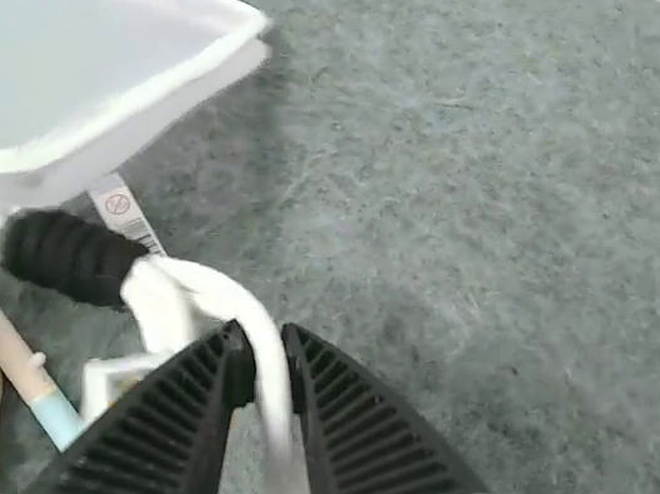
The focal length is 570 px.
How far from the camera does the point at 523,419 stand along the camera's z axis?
9.38 inches

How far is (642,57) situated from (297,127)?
0.215 m

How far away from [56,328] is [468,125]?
0.223m

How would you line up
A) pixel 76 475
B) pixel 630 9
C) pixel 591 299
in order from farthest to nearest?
pixel 630 9 → pixel 591 299 → pixel 76 475

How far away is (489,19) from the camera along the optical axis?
0.344m

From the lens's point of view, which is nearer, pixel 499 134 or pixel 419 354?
pixel 419 354

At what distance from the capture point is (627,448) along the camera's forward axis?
23.7 centimetres

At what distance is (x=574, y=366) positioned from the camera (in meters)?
0.250

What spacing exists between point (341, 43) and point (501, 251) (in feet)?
0.487

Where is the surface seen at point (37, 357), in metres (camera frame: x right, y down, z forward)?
(-0.113, 0.043, 0.217)

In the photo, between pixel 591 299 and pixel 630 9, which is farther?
pixel 630 9

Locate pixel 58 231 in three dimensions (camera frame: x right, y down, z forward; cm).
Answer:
(-8.4, -0.5, 17.3)

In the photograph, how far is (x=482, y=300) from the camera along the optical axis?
0.259 metres

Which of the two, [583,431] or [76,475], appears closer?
[76,475]

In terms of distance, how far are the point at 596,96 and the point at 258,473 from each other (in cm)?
26.8

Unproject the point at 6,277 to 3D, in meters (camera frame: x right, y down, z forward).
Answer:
(-0.137, 0.013, 0.238)

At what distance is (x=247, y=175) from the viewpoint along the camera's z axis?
0.274 metres

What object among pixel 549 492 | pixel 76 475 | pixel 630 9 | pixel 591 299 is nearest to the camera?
pixel 76 475

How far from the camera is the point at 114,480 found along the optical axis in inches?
3.20

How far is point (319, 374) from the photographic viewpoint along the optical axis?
0.383ft

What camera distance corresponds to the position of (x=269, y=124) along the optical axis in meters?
0.290

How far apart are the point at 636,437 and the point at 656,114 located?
0.599ft

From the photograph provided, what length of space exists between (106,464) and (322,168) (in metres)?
0.212
